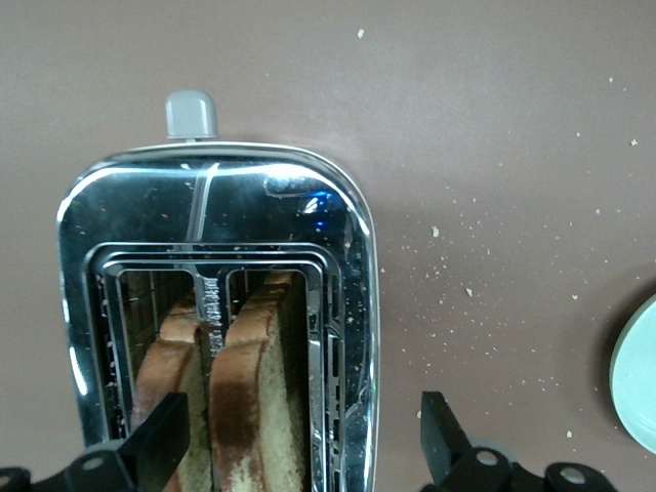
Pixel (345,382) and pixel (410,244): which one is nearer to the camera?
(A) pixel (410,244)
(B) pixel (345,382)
(B)
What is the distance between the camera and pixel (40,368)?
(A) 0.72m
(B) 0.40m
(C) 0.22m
(B)
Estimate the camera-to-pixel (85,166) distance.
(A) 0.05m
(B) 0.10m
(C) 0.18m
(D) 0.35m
(D)
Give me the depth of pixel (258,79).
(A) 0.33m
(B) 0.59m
(A)
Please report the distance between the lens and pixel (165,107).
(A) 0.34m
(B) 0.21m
(A)
